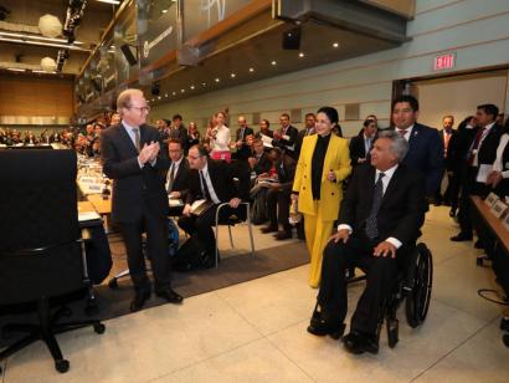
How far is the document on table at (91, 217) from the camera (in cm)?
256.0
